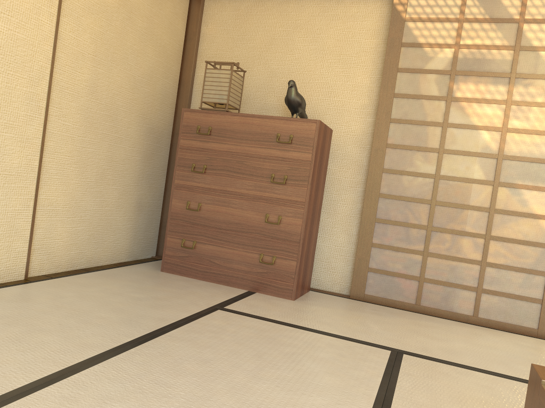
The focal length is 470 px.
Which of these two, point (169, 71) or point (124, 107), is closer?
point (124, 107)

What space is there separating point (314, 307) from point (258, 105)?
172 centimetres

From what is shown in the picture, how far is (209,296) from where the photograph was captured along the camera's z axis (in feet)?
9.46

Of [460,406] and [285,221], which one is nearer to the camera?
[460,406]

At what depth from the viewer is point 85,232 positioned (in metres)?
3.18

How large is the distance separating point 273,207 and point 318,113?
0.95 metres

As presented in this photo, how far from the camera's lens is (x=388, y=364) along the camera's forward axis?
6.92 feet

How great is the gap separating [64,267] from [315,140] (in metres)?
1.82

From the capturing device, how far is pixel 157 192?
12.9ft

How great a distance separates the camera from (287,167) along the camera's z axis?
10.2 feet

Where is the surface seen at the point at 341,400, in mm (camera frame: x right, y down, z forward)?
(243, 695, 1664)

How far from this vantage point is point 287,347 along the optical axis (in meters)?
2.15

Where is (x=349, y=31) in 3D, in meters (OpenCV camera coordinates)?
(0.59, -1.31, 3.58)

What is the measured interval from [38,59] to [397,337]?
2.49m

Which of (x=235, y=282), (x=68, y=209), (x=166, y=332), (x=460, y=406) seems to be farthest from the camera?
(x=235, y=282)

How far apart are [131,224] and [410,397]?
99.8 inches

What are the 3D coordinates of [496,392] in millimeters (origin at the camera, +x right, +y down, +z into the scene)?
(927, 782, 1951)

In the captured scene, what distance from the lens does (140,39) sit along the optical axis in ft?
11.3

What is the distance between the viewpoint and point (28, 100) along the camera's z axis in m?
2.57

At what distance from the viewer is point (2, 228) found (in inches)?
100

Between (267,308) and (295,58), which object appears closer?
(267,308)

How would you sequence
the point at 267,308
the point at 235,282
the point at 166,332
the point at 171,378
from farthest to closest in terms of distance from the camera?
the point at 235,282 → the point at 267,308 → the point at 166,332 → the point at 171,378

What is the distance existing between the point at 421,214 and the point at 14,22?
2719 mm
